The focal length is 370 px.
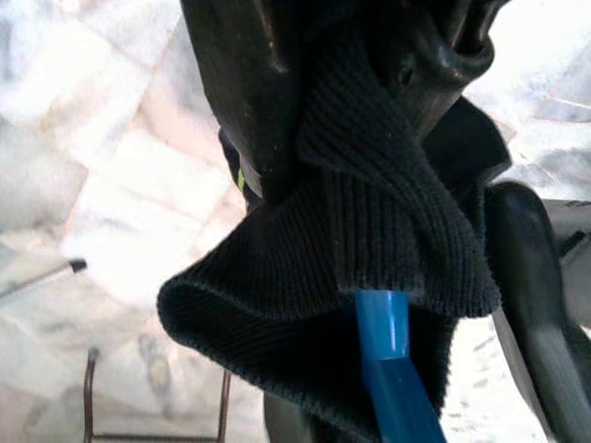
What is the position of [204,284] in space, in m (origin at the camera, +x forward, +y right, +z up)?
(0.075, -0.018, -0.012)

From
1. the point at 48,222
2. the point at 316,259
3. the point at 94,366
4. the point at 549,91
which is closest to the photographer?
the point at 316,259

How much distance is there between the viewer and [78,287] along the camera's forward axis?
3.139ft

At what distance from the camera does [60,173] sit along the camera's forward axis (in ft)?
2.706

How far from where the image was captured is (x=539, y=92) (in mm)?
749

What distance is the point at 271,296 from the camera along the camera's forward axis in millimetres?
74

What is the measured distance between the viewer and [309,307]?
72mm

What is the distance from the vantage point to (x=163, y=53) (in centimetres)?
73.0

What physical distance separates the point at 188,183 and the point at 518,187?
74.8 centimetres

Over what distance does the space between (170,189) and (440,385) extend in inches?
33.03

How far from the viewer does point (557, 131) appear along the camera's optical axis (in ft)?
2.581

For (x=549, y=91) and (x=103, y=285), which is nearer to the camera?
(x=549, y=91)

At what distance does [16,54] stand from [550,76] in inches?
41.65

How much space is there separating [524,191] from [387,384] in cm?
16.9

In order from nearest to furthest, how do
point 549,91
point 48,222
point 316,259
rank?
point 316,259 → point 549,91 → point 48,222

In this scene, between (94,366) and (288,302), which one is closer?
(288,302)

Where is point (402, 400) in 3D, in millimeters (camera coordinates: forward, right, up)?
(73, 21, -35)

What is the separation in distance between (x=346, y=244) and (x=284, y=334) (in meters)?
0.031

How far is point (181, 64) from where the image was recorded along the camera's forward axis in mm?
739

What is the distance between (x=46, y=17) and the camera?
0.698m

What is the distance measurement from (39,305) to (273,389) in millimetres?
1141

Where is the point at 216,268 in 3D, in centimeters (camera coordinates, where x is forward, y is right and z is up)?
(7.6, -1.6, -0.8)

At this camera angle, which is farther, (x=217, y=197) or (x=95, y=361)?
(x=95, y=361)
